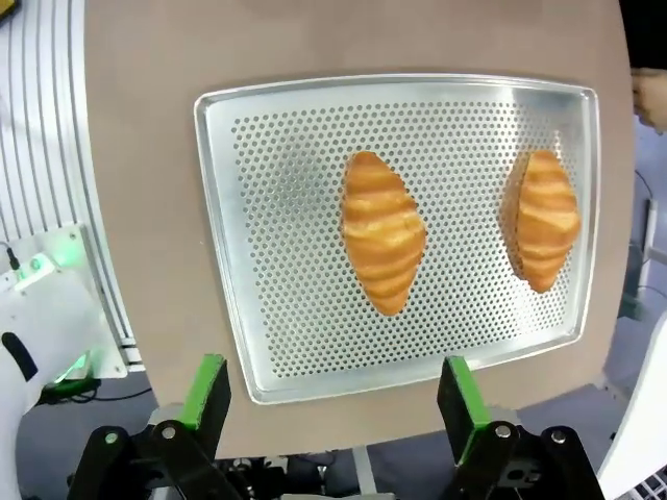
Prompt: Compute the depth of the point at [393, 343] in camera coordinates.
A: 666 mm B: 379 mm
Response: B: 379 mm

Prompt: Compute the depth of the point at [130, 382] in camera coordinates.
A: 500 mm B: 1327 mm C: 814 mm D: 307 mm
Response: B: 1327 mm

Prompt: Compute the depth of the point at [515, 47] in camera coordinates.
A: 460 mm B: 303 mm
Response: B: 303 mm

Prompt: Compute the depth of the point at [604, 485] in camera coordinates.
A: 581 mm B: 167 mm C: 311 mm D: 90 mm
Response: A: 581 mm

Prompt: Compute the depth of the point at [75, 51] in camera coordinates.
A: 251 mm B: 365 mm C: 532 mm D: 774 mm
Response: B: 365 mm

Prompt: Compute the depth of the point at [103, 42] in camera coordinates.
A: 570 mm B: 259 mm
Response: B: 259 mm

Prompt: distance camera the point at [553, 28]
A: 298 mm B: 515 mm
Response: A: 298 mm

